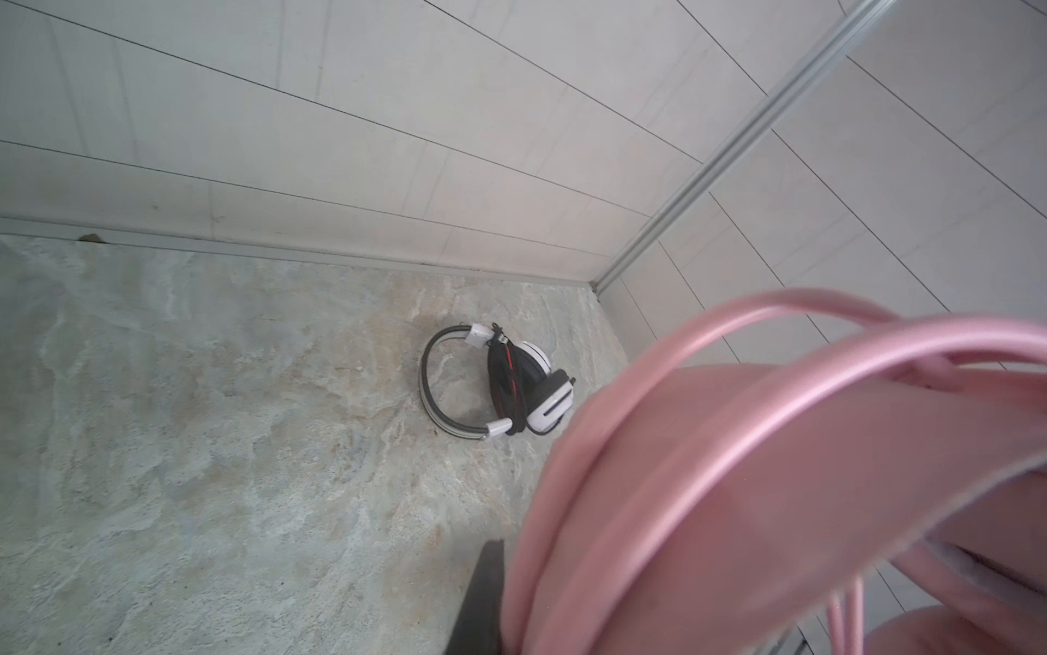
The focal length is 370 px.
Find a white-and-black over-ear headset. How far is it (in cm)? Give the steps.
Pixel: (532, 392)
Edges: (497, 324), (497, 435)
Apparent span = 435 - 324 = 111 px
Physical span ≈ 14.7 cm
Depth = focal length × physical span / apparent span = 370 × 14.7 / 111 = 49.0 cm
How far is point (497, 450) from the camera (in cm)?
53.4
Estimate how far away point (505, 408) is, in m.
0.54
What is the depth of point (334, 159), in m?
0.47
